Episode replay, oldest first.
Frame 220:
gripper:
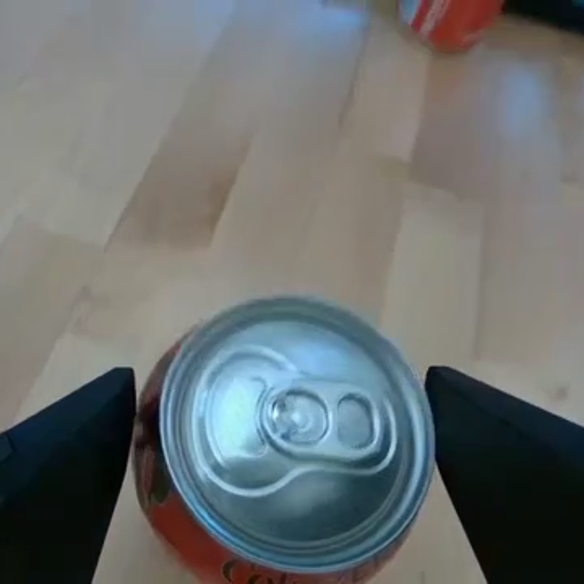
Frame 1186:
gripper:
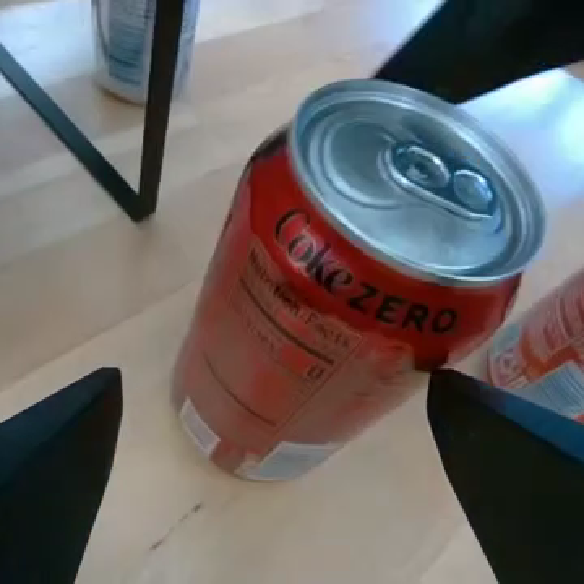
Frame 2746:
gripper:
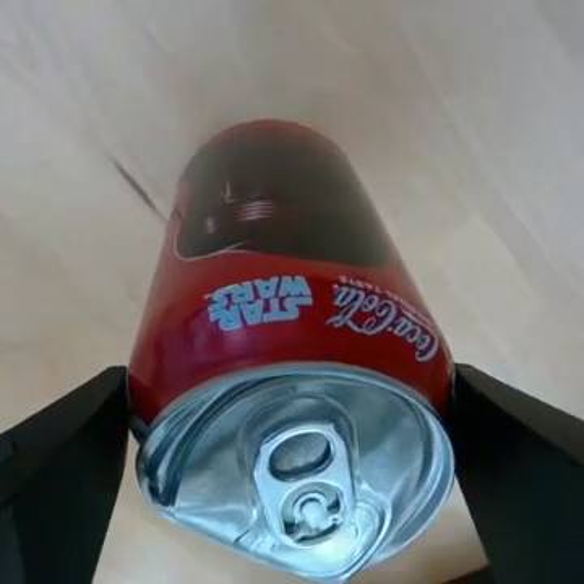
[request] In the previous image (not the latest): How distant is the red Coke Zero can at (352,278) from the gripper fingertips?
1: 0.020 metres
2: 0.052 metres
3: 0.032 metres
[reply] 3
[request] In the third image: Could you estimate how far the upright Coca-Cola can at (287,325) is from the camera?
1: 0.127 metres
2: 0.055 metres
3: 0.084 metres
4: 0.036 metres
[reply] 3
